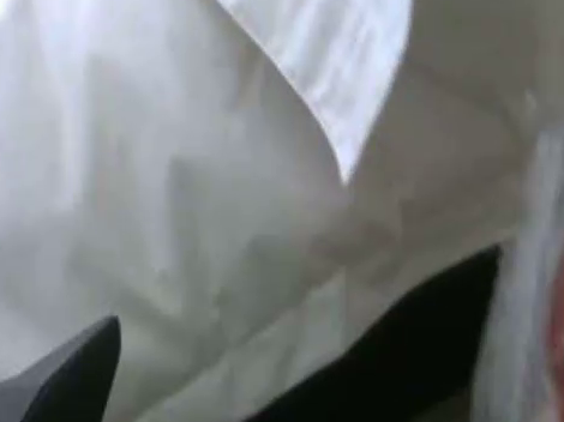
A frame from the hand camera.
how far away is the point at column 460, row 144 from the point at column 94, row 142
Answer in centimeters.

approximately 22.2 centimetres

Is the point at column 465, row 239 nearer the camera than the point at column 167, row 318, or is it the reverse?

the point at column 167, row 318

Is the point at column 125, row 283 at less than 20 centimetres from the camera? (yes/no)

no

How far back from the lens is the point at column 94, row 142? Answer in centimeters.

approximately 30.8 centimetres

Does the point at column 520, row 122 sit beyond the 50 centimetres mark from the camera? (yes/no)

no

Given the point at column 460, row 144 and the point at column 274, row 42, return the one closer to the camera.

the point at column 274, row 42

